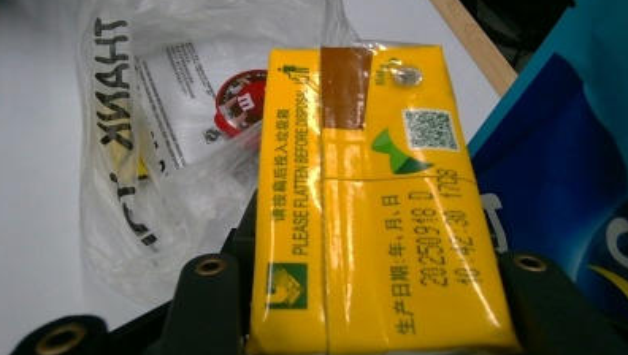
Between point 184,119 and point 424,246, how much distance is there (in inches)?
12.20

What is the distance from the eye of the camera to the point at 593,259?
0.108 metres

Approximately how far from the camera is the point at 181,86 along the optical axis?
351mm

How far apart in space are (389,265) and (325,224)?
0.015 meters

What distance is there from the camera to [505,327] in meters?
0.062

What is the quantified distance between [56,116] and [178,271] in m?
0.219

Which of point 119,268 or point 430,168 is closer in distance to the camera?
point 430,168

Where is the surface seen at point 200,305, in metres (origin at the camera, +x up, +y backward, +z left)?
(-0.022, -0.060, 0.020)

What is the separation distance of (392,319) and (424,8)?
0.469 meters

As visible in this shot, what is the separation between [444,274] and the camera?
6.7 centimetres

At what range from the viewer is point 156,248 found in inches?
9.46

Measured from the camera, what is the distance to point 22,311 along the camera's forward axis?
247mm

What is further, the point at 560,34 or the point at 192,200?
the point at 192,200

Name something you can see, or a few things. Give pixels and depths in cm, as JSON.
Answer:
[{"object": "blue bag", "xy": [585, 173], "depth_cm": 11.0}, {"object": "yellow carton", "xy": [371, 206], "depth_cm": 7.4}]

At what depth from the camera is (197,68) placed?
363mm

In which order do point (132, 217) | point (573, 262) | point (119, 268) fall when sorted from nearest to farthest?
point (573, 262) → point (119, 268) → point (132, 217)

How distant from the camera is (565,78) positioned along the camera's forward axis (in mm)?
117

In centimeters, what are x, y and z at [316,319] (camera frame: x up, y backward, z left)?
(-2.7, -6.4, 0.0)
